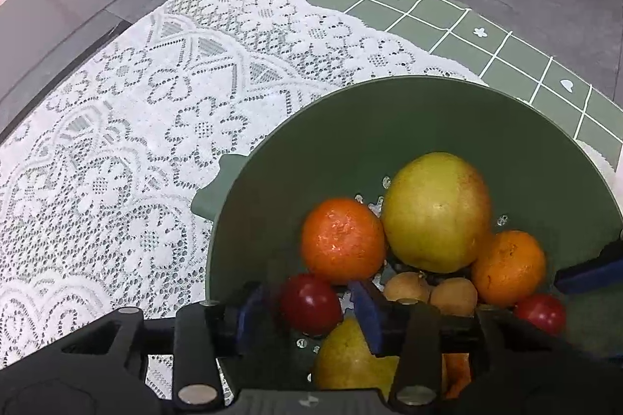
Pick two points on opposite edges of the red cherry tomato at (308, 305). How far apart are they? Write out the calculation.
Real size ≈ 2.9 cm
Edge pixels: (286, 320), (333, 289)
Size in pixels = √((333 − 286)² + (320 − 289)²) = 56 px
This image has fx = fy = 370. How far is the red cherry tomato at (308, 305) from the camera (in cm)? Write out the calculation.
Depth = focal length × real size ÷ size in pixels = 370 × 2.9 ÷ 56 = 19.2 cm
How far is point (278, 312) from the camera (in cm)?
18.7
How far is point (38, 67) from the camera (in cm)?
106.4
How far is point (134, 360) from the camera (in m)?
0.076
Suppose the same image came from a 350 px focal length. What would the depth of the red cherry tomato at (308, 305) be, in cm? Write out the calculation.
Depth = focal length × real size ÷ size in pixels = 350 × 2.9 ÷ 56 = 18.1 cm
